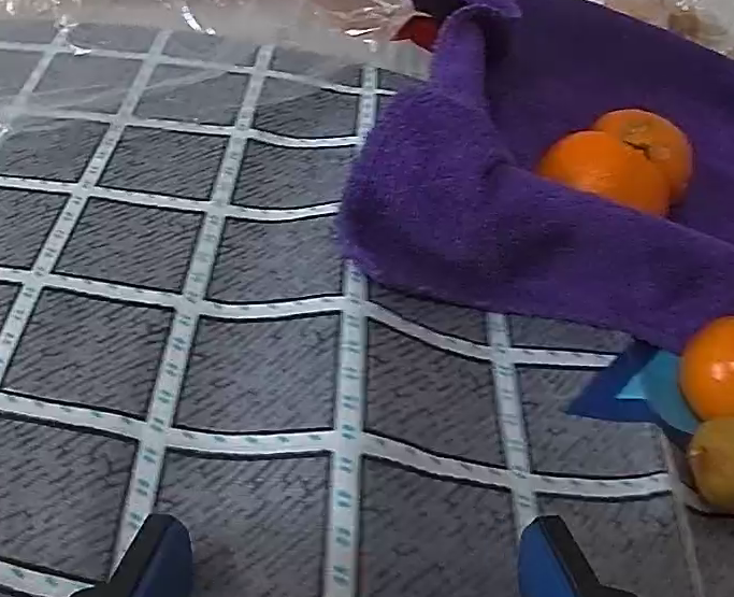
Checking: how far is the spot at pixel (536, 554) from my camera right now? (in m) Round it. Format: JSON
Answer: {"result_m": 0.10}
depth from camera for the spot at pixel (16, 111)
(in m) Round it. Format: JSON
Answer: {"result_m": 0.21}
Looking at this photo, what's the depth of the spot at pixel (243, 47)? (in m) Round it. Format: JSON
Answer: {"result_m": 0.25}
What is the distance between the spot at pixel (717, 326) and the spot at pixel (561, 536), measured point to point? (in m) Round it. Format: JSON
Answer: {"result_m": 0.10}
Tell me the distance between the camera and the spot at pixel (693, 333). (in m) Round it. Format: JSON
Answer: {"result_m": 0.18}
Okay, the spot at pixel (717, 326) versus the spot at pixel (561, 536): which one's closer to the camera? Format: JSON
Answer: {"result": "spot at pixel (561, 536)"}
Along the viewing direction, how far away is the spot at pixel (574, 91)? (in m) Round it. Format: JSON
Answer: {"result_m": 0.29}
